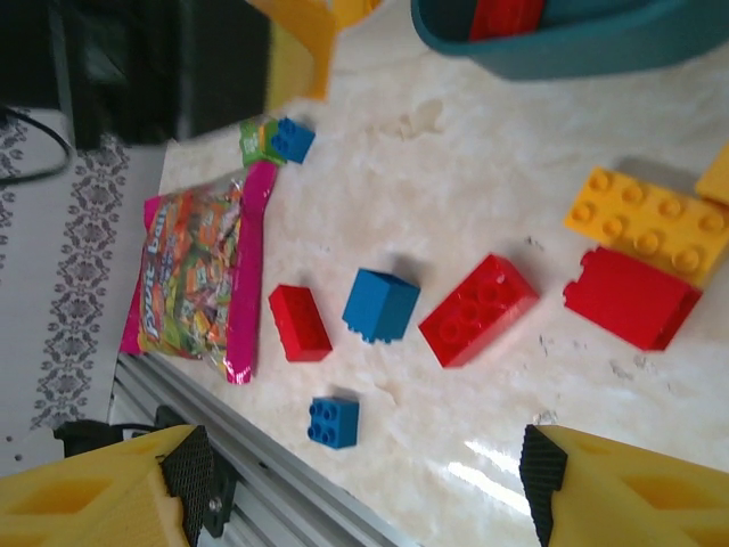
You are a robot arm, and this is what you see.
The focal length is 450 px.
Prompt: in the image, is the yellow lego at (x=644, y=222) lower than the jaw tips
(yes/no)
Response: No

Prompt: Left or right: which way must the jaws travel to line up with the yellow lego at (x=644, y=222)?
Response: Right

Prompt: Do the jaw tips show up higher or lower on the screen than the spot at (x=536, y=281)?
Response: Lower

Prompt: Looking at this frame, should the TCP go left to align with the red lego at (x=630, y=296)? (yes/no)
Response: No

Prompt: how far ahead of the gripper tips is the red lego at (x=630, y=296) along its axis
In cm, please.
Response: About 9.3 centimeters

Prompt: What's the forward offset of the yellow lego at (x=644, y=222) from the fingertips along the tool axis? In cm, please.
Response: About 11.6 centimeters

